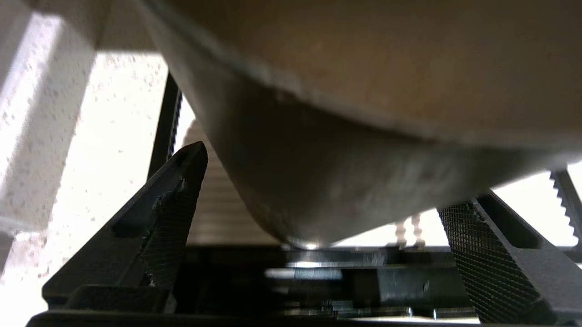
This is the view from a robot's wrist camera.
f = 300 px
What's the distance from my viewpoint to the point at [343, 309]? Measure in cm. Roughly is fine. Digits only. 14
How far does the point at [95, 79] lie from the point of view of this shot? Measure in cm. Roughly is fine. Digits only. 24
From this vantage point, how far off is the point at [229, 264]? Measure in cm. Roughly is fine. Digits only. 12
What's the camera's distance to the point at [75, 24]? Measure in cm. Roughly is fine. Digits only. 22
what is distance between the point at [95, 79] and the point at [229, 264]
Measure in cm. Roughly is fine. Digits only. 21
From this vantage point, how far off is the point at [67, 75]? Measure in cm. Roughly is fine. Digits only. 21
